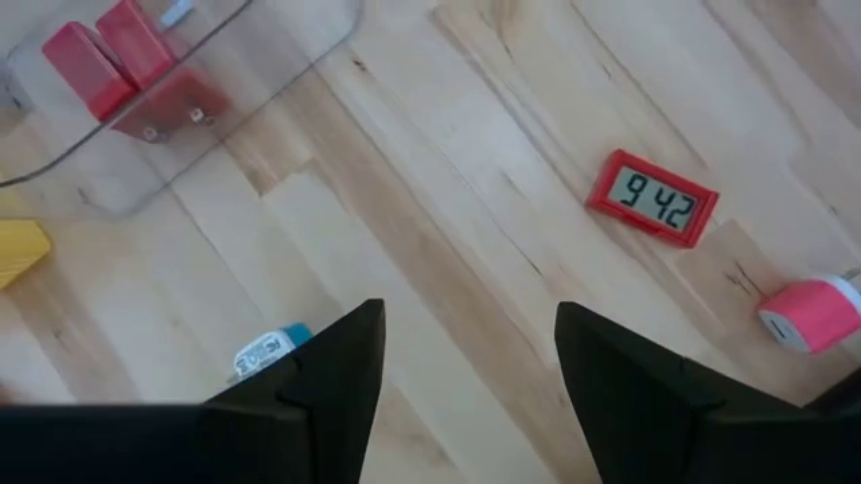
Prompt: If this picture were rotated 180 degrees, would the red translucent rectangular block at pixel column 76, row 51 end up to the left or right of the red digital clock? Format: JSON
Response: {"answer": "right"}

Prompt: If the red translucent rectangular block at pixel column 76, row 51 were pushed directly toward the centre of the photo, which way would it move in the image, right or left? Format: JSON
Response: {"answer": "right"}

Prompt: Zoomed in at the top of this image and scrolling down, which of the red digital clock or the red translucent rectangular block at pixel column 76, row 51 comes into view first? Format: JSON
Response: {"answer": "the red translucent rectangular block"}

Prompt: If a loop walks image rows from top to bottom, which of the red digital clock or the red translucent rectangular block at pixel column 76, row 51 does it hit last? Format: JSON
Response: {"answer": "the red digital clock"}

